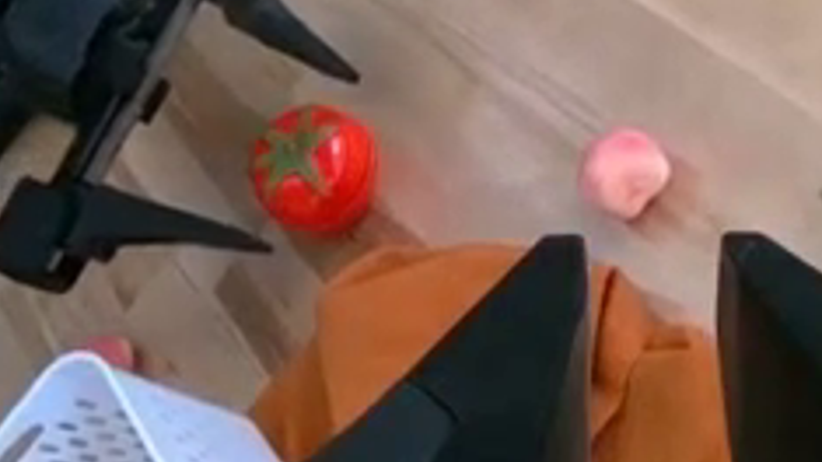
### Jaw opening for the tomato at [313, 159]?
A) 1.6 centimeters B) 3.6 centimeters C) 2.4 centimeters D) 5.3 centimeters
D

### Checking: how far is the small pink fruit at [624, 166] from my camera right now?
A) 69.1 centimeters B) 41.8 centimeters
B

### Compute the norm of the vector from the white perforated plastic container at [82, 421] to the small pink fruit at [624, 166].
A) 6.7 centimeters B) 12.3 centimeters C) 22.5 centimeters D) 3.6 centimeters
C

